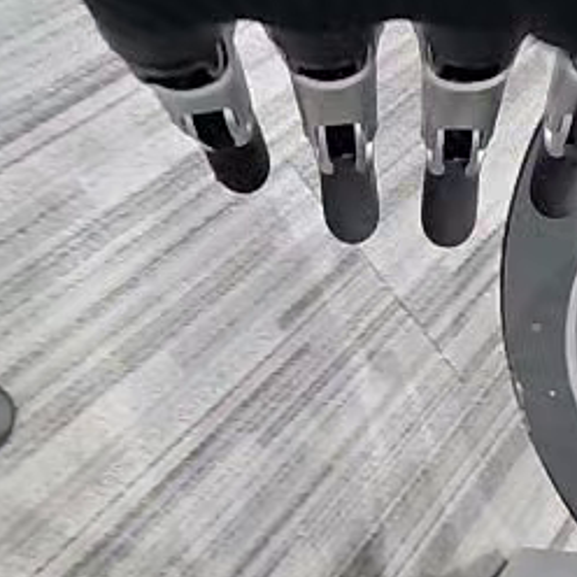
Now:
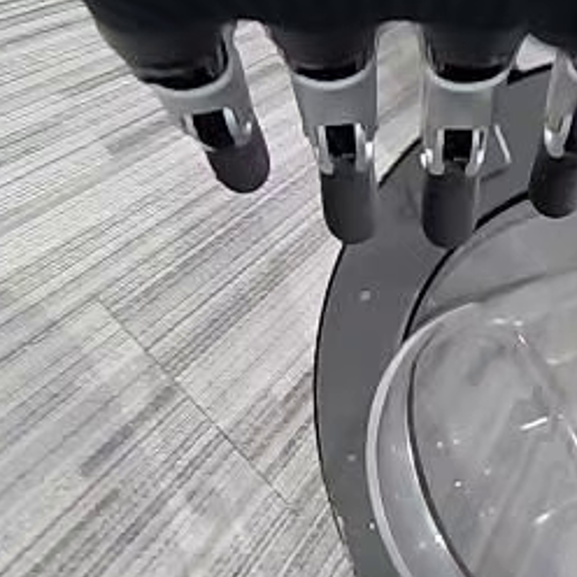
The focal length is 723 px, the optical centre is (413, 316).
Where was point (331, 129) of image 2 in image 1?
on the gripper
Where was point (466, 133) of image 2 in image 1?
on the gripper
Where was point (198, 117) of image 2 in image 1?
on the gripper
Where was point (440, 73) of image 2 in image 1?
on the gripper
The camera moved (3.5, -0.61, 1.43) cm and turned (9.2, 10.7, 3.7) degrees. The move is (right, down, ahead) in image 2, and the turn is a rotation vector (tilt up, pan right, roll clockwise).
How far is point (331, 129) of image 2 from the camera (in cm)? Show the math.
Match in image 1: it moves with the camera, so can't triangulate
Depth ≈ 14.4 cm
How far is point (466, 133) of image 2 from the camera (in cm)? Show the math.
Match in image 1: it moves with the camera, so can't triangulate
Depth ≈ 14.1 cm
